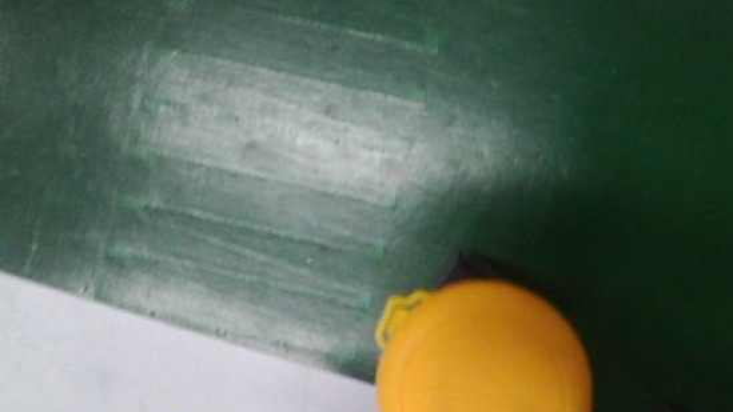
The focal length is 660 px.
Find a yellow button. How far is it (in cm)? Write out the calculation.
Position in the image: (485, 384)
Opposite edges: (378, 390), (592, 390)
Size in pixels = 592 − 378 = 214 px
Physical size ≈ 4.9 cm
Depth = focal length × physical size ÷ size in pixels = 660 × 4.9 ÷ 214 = 15.1 cm
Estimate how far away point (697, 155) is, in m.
0.18
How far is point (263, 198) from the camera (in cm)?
19.0
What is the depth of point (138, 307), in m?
0.20
